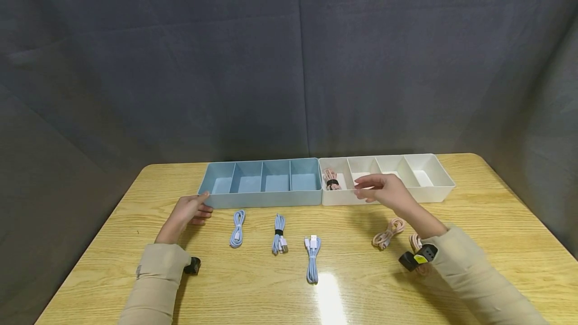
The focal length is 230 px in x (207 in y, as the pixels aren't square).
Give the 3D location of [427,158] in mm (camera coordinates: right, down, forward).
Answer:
(352, -12, 570)

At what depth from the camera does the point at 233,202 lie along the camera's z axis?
0.55 metres

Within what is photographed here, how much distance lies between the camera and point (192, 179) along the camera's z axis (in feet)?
2.11

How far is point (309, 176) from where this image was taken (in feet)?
2.02

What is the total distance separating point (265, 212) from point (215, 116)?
29.2cm

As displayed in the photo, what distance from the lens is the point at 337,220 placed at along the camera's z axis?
1.694 ft

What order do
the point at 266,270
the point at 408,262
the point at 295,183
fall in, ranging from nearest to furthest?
the point at 408,262 < the point at 266,270 < the point at 295,183

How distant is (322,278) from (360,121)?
1.322 feet

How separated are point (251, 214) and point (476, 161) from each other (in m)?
0.61

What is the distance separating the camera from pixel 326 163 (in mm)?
604

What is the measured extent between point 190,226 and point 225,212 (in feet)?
0.28

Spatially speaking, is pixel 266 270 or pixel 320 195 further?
pixel 320 195

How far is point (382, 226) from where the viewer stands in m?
0.50

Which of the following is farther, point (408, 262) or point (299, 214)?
point (299, 214)

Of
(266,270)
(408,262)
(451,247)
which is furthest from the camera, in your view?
(266,270)

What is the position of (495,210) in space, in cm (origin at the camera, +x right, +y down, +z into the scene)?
(46.6, 11.7, 50.9)

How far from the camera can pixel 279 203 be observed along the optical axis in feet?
1.79

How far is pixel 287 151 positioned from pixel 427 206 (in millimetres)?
382

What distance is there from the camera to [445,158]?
63.1cm

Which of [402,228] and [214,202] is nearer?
[402,228]

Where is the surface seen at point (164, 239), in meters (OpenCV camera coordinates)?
(-0.221, 0.153, 0.409)

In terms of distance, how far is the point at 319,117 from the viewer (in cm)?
56.8

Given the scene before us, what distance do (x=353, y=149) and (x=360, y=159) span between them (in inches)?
2.12
